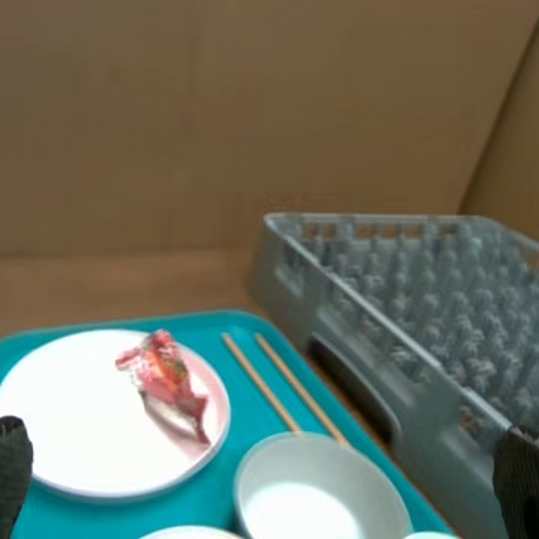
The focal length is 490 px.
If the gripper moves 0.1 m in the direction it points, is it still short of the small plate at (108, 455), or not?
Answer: Yes.
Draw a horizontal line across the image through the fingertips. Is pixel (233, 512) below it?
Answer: Yes.
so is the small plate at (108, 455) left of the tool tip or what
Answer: Yes.
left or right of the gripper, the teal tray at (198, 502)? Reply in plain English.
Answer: To reach the teal tray at (198, 502), the hand has to go left.
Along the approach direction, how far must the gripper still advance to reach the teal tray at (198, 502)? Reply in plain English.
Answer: Along the tool axis, the teal tray at (198, 502) sits beyond the tool tip by 176 mm.
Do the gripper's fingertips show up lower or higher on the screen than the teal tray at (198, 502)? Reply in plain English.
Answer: In the image, the gripper's fingertips appear higher than the teal tray at (198, 502).
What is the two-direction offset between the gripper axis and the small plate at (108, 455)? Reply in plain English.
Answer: The alignment correction needed for the small plate at (108, 455) in the gripper's own frame is 120 mm to the left and 218 mm down.
